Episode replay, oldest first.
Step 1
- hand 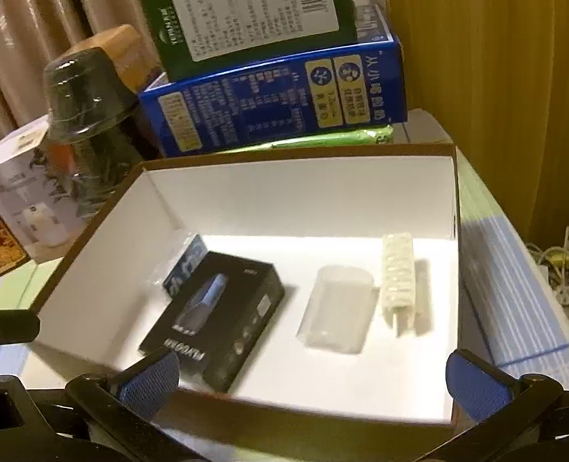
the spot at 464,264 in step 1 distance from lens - 15 in
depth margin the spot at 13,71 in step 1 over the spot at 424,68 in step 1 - 25 in
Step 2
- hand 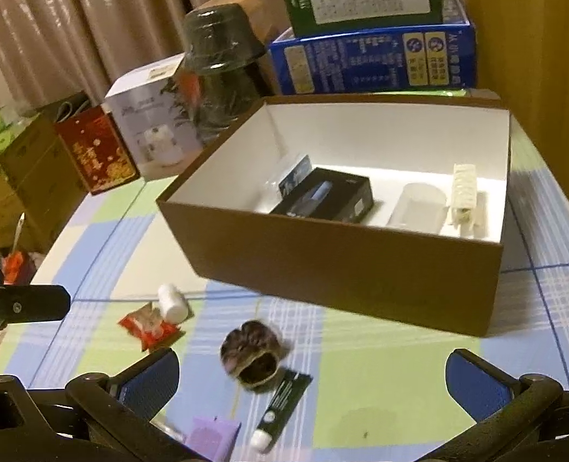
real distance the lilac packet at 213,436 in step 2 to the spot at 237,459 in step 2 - 1 in
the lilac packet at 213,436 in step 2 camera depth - 12 in
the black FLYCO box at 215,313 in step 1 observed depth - 14 in
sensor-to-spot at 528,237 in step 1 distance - 33 in
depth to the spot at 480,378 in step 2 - 4 in
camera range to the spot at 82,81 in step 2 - 61 in
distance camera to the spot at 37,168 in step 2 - 48 in
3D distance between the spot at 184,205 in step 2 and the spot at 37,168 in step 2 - 45 in
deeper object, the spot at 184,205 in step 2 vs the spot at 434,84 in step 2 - The spot at 434,84 in step 2
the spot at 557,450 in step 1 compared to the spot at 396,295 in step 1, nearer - The spot at 557,450 in step 1
